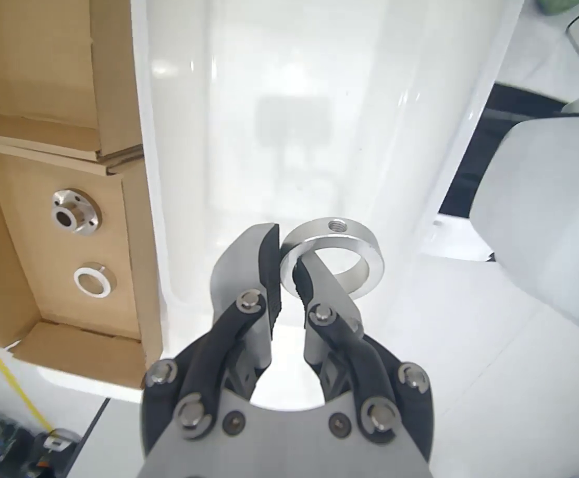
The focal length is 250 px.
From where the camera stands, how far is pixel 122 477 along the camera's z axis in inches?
20.95

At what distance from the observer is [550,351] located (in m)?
1.421

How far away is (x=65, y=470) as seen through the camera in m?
0.518

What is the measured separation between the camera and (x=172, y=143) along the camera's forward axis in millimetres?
243

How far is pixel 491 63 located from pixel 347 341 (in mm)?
267

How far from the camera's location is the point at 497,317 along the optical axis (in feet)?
4.183

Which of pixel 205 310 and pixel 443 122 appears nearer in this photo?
pixel 443 122

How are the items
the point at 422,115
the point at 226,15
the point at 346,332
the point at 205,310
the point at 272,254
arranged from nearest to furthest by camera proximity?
the point at 346,332
the point at 272,254
the point at 226,15
the point at 422,115
the point at 205,310

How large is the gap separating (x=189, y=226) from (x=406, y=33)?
0.274 m

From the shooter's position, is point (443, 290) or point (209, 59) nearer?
point (209, 59)

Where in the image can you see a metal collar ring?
(370, 270)

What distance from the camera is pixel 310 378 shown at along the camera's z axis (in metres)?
0.410

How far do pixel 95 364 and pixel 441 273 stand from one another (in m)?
1.301

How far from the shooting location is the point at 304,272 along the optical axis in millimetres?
116

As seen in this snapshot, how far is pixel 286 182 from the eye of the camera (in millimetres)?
258

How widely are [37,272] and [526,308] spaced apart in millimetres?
1876

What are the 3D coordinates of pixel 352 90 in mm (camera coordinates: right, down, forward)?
(55, -129, 218)

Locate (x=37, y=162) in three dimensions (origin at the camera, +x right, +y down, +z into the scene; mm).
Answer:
(-273, -83, 252)
